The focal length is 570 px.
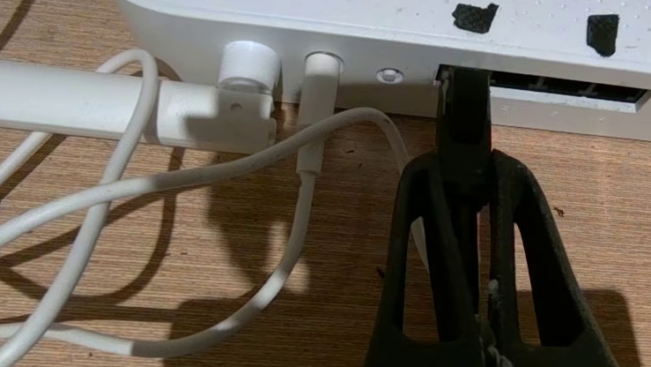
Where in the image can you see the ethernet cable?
(463, 111)

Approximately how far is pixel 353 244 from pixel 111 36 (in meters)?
0.090

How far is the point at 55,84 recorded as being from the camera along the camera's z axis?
0.131m

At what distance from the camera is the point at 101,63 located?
0.166 metres

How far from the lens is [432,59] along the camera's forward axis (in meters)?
0.127

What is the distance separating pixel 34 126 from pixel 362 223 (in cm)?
7.6

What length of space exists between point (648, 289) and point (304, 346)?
0.092m

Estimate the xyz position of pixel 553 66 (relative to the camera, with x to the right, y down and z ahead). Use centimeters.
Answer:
(5.2, -2.6, 12.3)

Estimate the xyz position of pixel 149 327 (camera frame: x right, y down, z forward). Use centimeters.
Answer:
(-4.0, 3.3, 13.8)

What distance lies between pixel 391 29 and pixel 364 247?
53 millimetres

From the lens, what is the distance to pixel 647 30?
0.124 metres

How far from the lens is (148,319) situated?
0.139 metres

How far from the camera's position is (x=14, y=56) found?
0.551 ft

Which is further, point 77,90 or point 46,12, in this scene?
point 46,12

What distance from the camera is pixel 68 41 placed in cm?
16.9

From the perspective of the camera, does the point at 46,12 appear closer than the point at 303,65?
No

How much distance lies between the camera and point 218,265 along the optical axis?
0.143 meters

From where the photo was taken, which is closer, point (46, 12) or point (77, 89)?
point (77, 89)
